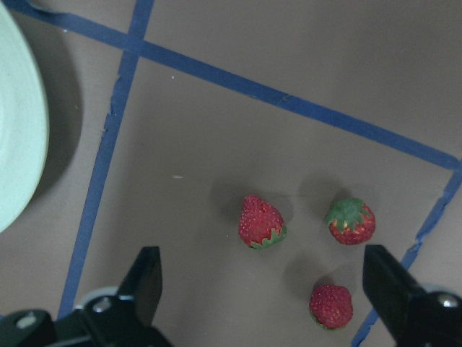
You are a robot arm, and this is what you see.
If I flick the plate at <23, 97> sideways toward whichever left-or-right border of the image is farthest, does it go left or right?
right
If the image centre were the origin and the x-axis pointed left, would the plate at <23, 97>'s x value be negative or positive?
positive
